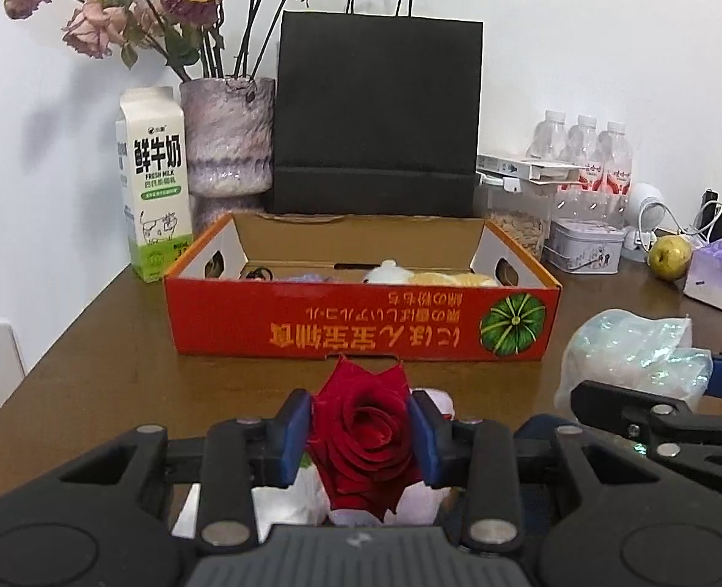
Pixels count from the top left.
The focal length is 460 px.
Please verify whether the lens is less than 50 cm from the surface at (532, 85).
no
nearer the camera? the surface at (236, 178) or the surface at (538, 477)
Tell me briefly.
The surface at (538, 477).
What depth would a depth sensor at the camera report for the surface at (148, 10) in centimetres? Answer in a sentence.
It's about 46.0 cm away.
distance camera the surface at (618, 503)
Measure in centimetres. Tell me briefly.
About 6.1 cm.
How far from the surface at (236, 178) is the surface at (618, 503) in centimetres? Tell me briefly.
Close to 53.2 cm.
